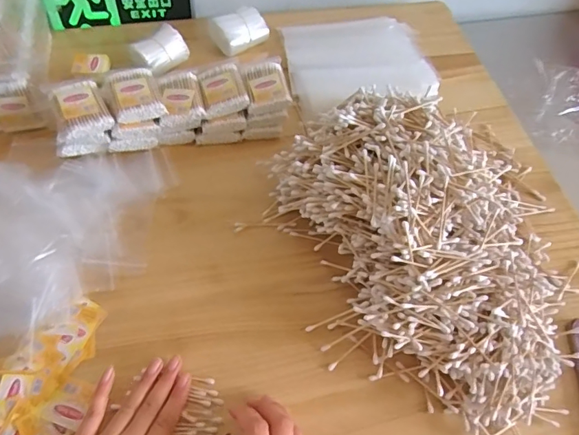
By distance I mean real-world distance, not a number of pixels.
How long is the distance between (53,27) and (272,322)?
0.566 m

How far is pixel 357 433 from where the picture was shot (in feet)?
1.425

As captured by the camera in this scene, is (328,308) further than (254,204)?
No

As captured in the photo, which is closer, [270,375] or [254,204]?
[270,375]

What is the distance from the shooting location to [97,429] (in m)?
0.404

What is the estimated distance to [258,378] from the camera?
1.518 ft

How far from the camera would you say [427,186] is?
0.450 metres

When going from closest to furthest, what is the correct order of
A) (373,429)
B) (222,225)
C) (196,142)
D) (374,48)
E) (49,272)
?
(373,429)
(49,272)
(222,225)
(196,142)
(374,48)

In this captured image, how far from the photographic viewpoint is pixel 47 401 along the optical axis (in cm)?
43.6

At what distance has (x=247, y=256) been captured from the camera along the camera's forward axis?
0.536m

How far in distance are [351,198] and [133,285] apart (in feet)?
0.825

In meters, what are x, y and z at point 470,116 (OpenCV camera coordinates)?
(0.253, -0.141, 0.656)

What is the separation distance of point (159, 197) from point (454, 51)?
51.7 cm

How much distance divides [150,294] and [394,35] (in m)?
0.538

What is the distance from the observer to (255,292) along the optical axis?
20.26 inches

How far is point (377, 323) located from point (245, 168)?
26.1 cm

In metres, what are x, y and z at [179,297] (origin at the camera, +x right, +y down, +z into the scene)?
(-0.119, 0.087, 0.507)

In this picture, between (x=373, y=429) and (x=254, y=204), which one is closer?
(x=373, y=429)

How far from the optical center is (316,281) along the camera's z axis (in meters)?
0.519

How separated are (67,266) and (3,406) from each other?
0.462 ft

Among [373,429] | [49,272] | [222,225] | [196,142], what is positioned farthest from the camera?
[196,142]

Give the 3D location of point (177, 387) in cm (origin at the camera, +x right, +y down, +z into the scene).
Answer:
(-10.5, 15.9, 43.9)

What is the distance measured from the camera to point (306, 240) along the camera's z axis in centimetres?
54.2
